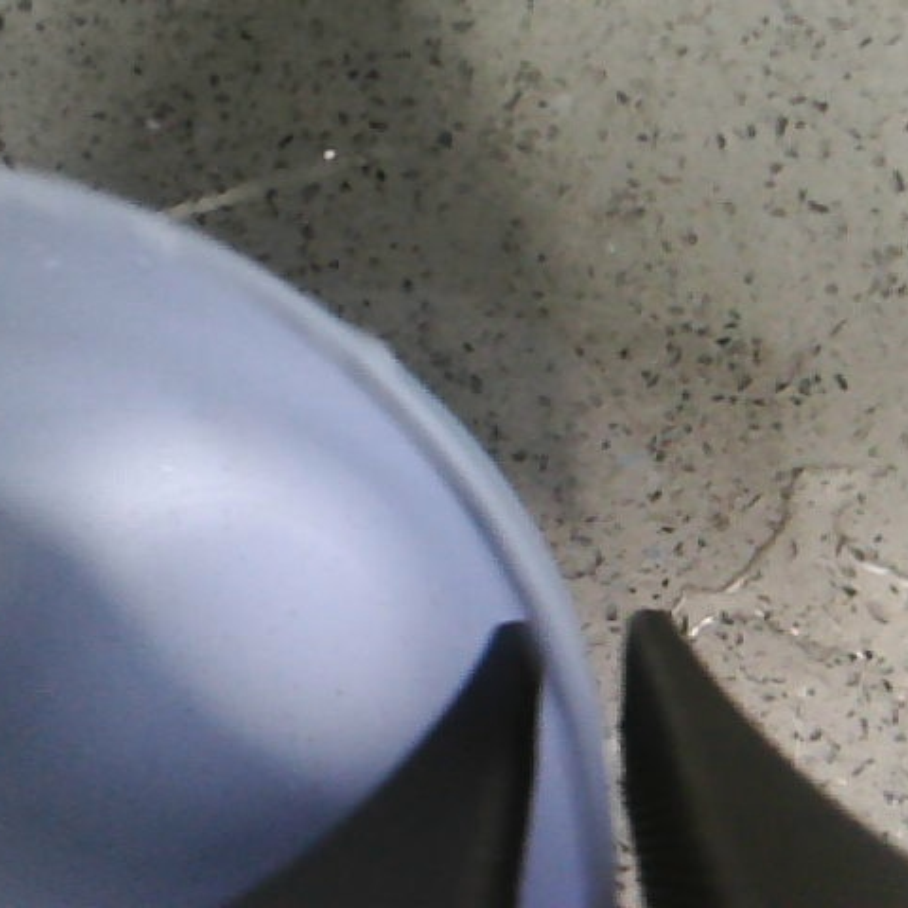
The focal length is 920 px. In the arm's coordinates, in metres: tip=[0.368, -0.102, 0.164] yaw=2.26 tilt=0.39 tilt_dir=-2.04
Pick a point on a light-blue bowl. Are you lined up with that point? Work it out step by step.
Light-blue bowl: at (203, 589)
Where the gripper would land: (632, 616)
Gap right in the image ~ -0.076 m
Gap up in the image ~ 0.007 m
Image right, in the arm's axes = (cos(yaw), sin(yaw)) = (cos(2.26), sin(2.26)) = (-0.636, 0.772)
Image up, in the arm's axes = (-sin(yaw), cos(yaw)) = (-0.772, -0.636)
Move = gap right * image right + gap up * image up = -0.076 * (-0.636, 0.772) + 0.007 * (-0.772, -0.636) = (0.043, -0.063) m
Target = tip + move = (0.368, -0.102) + (0.043, -0.063) = (0.411, -0.165) m
Distance to move = sqrt(0.043**2 + (-0.063)**2) = 0.076 m
Lined up (within 0.02 m)? 0.076 >= 0.02, so no
